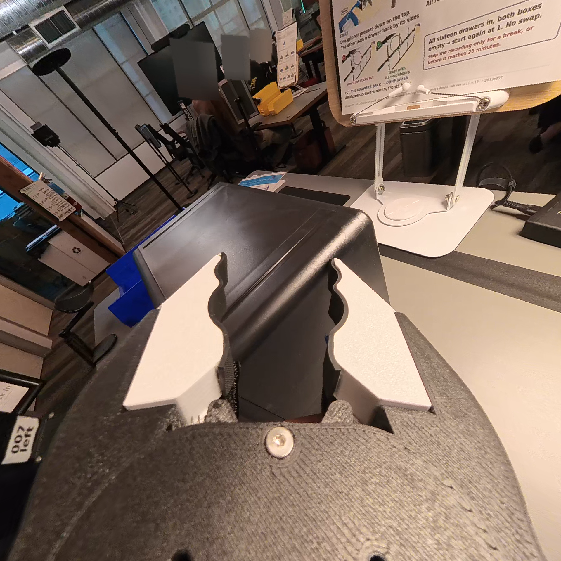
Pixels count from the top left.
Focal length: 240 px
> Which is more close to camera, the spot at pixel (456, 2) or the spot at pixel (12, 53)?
the spot at pixel (456, 2)
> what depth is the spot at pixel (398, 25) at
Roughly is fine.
30 cm
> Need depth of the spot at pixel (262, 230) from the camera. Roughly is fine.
20 cm
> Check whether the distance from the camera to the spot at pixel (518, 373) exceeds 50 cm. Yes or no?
no
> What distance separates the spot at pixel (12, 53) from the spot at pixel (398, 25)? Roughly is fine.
754 cm
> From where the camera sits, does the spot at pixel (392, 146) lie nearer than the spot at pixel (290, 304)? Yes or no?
no
